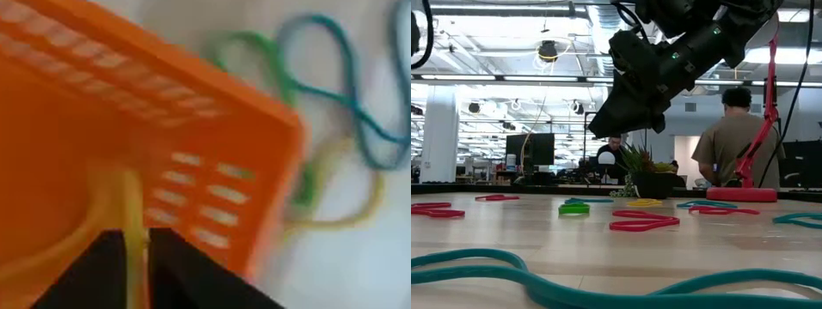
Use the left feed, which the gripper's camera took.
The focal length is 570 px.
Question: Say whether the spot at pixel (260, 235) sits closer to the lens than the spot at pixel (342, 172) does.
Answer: yes

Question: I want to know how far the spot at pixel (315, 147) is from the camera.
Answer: 247 millimeters

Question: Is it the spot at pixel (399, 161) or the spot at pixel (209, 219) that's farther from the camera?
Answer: the spot at pixel (399, 161)

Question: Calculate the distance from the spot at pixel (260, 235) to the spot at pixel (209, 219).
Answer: 20 millimeters

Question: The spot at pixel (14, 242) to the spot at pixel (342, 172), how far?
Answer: 142 millimeters

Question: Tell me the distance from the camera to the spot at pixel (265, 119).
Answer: 164 millimeters

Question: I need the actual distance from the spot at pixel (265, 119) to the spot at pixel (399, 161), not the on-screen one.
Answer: 128 millimeters

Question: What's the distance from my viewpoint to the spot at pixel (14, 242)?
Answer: 180 millimeters

